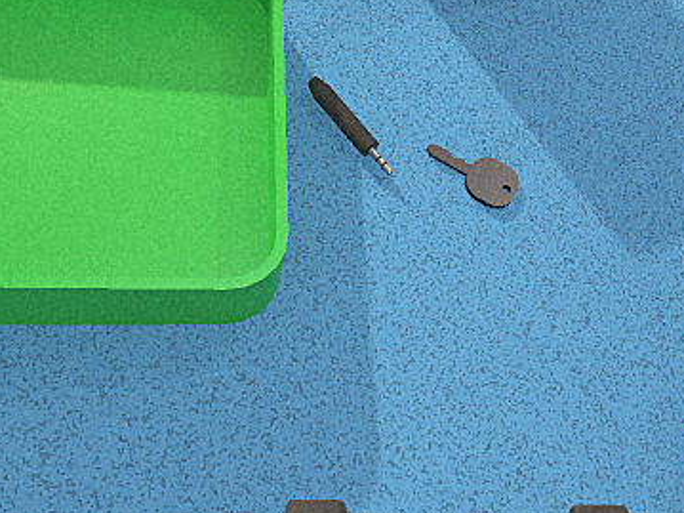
How far into the scene is the key near [481, 178], counting from the camera? Report lengths in cm.
Answer:
32.5 cm
How far from the camera would you say the surface at [98, 510] is? Report lengths in cm.
Answer:
25.1 cm
How far are the key near [481, 178] and the tray near [37, 119] from each other? Report lengths in cm.
Answer:
18.1 cm
